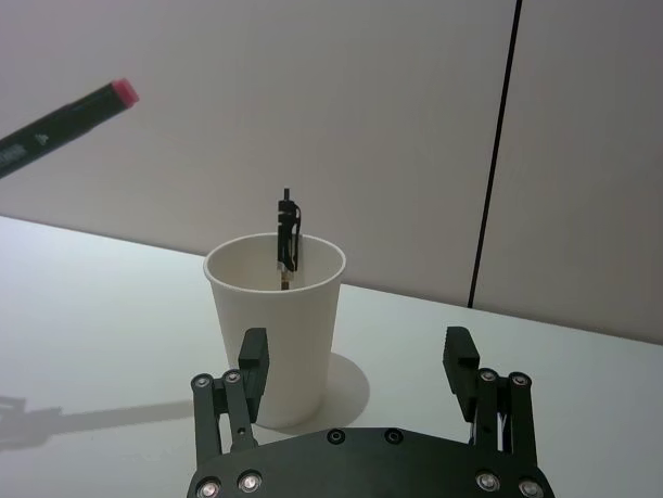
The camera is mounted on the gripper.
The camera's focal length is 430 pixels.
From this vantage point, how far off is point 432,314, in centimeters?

Close to 42.5 centimeters.

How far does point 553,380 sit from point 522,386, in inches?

Roughly 9.2 inches.

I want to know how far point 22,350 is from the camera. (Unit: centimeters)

The depth is 35.6 centimeters.

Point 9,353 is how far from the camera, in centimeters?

I'd say 35.3 centimeters.

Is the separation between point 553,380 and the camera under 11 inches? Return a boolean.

false

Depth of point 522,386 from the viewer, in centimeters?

14.1 centimeters, roughly.

